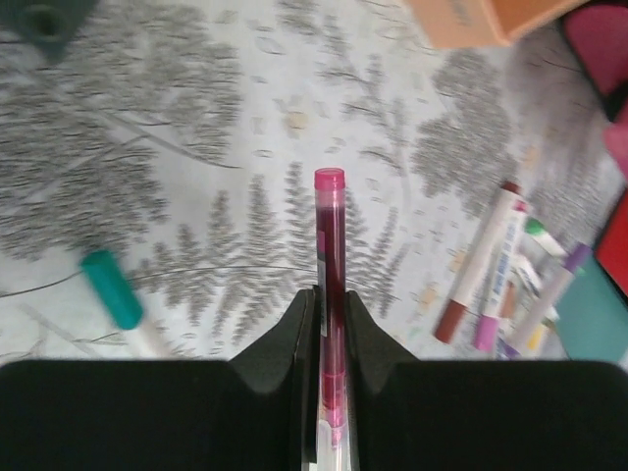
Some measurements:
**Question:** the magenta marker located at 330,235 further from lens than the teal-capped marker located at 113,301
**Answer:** no

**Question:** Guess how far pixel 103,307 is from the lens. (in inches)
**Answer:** About 6.6 in.

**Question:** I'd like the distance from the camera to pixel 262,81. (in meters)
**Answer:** About 0.176 m from the camera.

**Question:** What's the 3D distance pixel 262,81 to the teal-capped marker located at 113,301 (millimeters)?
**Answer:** I get 104 mm.

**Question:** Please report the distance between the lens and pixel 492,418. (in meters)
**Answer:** Somewhere near 0.030 m.

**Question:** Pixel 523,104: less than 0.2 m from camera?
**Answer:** no

